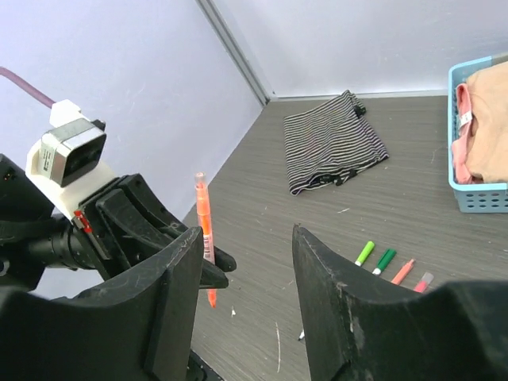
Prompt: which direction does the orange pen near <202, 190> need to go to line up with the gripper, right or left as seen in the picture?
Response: Right

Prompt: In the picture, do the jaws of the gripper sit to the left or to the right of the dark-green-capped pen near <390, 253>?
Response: Left

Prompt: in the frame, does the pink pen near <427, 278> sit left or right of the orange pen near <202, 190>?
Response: Right

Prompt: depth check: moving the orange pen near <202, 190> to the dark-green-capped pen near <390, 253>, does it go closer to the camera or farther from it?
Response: Farther

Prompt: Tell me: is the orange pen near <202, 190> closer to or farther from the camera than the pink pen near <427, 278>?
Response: Closer

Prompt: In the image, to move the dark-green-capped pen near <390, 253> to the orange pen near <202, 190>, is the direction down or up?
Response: Up

